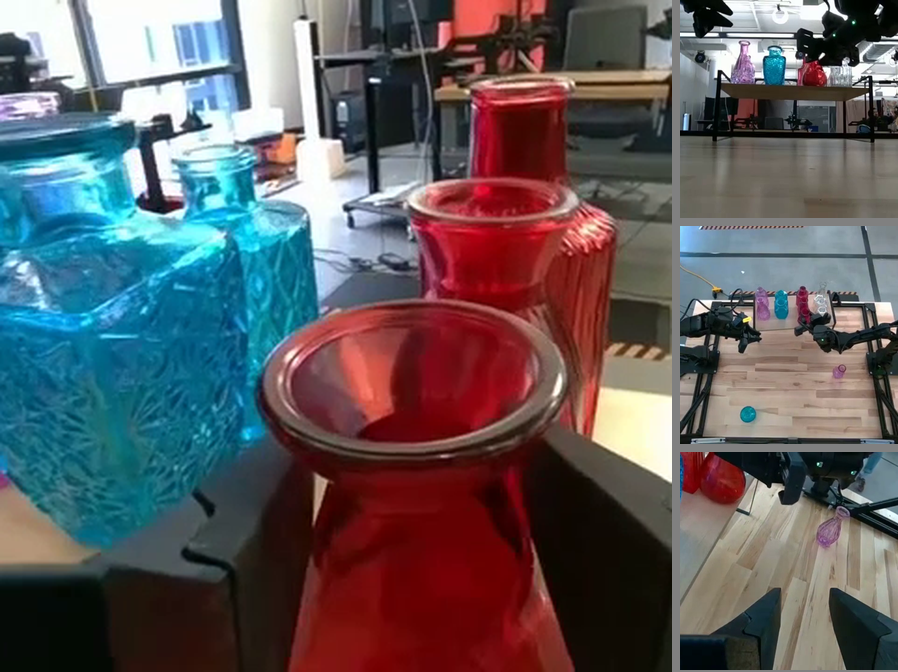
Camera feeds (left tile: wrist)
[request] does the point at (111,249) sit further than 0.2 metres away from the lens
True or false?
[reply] False
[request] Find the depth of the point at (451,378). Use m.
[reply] 0.100 metres
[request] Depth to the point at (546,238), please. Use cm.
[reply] 12.2 centimetres
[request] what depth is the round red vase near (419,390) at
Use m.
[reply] 0.102 metres
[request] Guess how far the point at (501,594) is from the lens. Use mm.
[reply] 86 millimetres
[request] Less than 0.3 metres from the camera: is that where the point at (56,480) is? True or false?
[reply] True
